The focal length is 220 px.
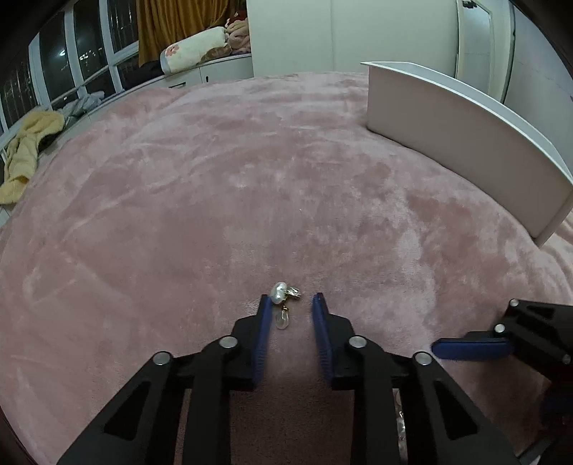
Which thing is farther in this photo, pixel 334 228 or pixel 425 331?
pixel 334 228

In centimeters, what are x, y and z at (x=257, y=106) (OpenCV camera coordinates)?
(-4.9, -22.1, 29.2)

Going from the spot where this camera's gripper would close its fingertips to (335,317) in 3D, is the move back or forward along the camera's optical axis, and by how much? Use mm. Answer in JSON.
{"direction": "back", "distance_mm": 35}

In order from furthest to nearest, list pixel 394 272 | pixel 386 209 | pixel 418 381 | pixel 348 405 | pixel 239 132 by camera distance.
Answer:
pixel 239 132
pixel 386 209
pixel 394 272
pixel 348 405
pixel 418 381

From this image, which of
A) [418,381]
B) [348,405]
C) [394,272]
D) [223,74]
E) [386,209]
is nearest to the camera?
[418,381]

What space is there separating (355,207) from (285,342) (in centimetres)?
10.7

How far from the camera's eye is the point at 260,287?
122 mm

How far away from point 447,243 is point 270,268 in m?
0.135

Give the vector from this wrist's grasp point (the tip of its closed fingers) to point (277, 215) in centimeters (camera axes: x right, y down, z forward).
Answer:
(-0.8, -5.7, 2.2)

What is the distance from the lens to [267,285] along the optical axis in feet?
0.405

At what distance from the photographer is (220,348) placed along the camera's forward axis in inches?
2.93

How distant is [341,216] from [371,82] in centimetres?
19.5

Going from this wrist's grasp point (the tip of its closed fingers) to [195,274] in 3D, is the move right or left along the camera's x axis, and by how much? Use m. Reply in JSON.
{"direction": "left", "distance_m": 0.056}

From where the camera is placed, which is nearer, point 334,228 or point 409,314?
point 409,314

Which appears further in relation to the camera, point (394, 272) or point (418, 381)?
point (394, 272)

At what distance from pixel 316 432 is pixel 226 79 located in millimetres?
1540

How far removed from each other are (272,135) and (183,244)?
159mm

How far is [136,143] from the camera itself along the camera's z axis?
0.225 meters

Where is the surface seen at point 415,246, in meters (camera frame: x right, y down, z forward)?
(0.090, 0.000, 0.139)

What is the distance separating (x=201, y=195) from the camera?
0.540 feet

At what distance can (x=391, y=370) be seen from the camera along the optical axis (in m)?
0.064

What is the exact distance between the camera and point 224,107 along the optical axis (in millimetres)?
295

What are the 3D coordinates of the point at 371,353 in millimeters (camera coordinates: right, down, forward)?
(30, 39, 70)

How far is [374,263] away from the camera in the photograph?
0.133 metres

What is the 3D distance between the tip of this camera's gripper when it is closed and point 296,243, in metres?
0.039

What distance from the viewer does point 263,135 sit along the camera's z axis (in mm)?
225

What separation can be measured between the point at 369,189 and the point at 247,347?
15.0cm
